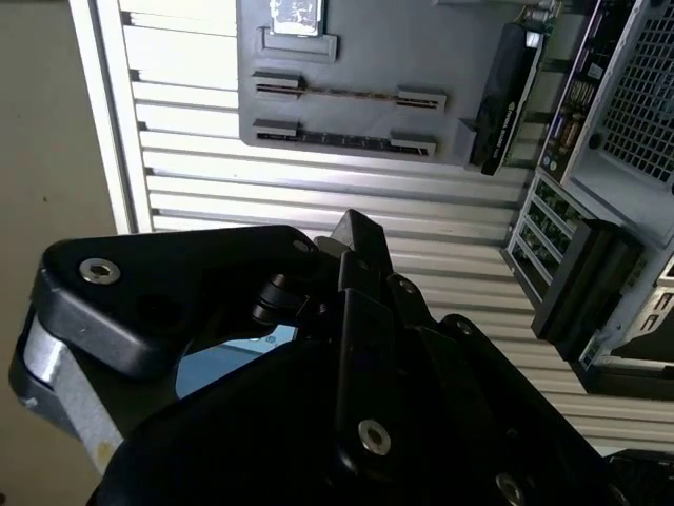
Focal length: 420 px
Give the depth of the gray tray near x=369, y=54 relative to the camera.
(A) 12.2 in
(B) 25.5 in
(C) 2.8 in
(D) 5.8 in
A

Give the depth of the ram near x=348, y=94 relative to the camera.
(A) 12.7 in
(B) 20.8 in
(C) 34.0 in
A

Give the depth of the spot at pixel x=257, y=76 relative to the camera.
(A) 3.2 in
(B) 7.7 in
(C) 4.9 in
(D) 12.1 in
D

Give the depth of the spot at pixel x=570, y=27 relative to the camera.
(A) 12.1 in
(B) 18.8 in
A

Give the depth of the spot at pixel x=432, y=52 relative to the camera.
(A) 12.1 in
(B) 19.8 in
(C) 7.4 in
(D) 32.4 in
A

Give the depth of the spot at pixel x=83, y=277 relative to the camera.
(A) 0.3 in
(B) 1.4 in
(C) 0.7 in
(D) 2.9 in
D

